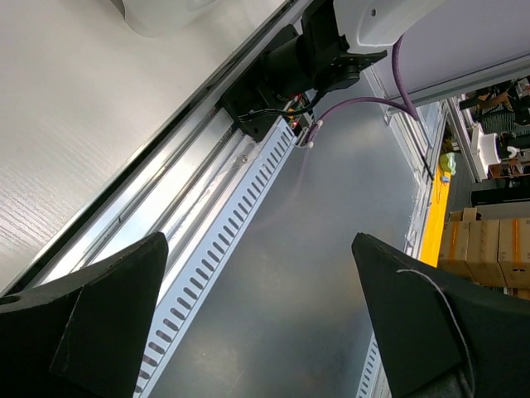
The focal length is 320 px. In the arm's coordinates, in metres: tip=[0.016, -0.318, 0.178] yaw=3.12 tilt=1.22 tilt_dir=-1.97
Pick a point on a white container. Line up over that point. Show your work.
White container: pixel (153, 18)
Where the gripper would land: (116, 251)
Error right in the image ≈ -0.004 m
Error up in the image ≈ 0.198 m
Image right, in the arm's axes = (cos(yaw), sin(yaw)) = (cos(3.12), sin(3.12)) = (-1.000, 0.022)
Image up, in the arm's axes = (-sin(yaw), cos(yaw)) = (-0.022, -1.000)
Move = error right × image right + error up × image up = -0.004 × (-1.000, 0.022) + 0.198 × (-0.022, -1.000) = (0.000, -0.198) m
New position = tip + move = (0.016, -0.318) + (0.000, -0.198) = (0.016, -0.516) m
Length of the move = √(0.000² + (-0.198)²) = 0.198 m
Lined up before moving (within 0.02 m)? 0.198 ≥ 0.02, so no
